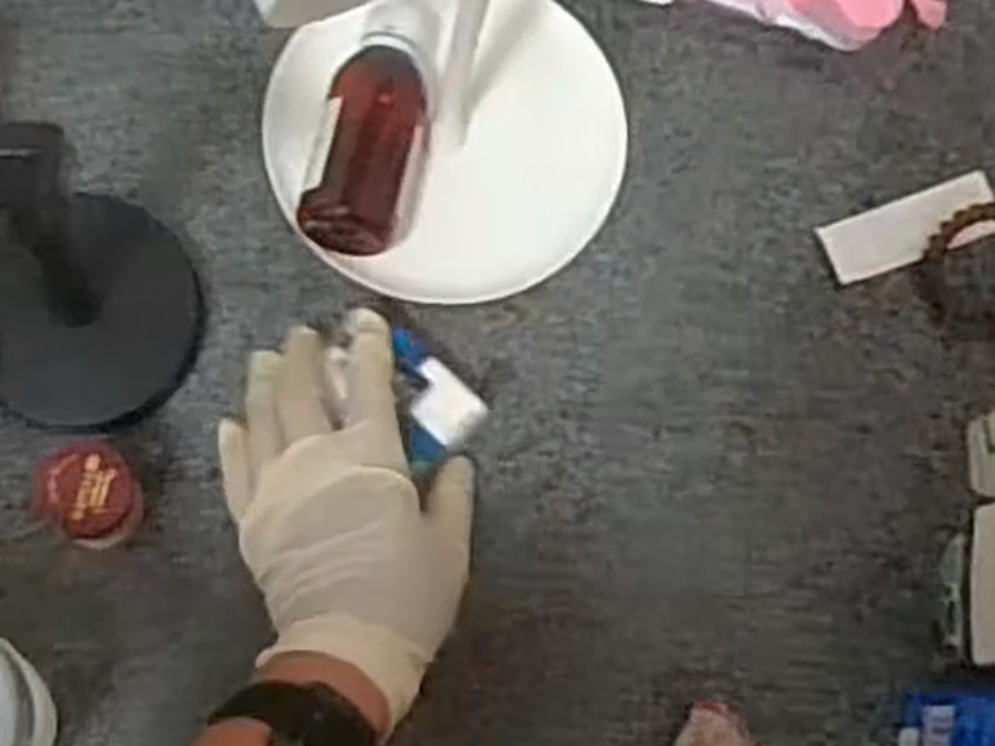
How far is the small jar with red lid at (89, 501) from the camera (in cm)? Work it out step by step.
Endpoints: (33, 496), (145, 496)
Actual size: about 4.8 cm
Size in pixels = 145 - 33 = 112 px
Focal length: about 1290 px
Depth = focal length * actual size / size in pixels = 1290 * 4.8 / 112 = 55.3 cm
